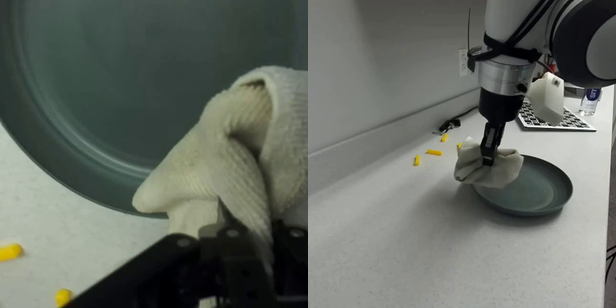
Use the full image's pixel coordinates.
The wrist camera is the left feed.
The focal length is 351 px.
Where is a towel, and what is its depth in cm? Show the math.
Position in the image: (307, 139)
Endpoints: (200, 117), (304, 195)
Size in the image = √((304 − 200)² + (195 − 117)²) = 130 px
True size ≈ 5.5 cm
Depth = focal length × true size / size in the image = 351 × 5.5 / 130 = 14.8 cm
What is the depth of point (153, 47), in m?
0.241
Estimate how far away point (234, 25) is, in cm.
22.5
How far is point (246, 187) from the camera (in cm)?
13.8
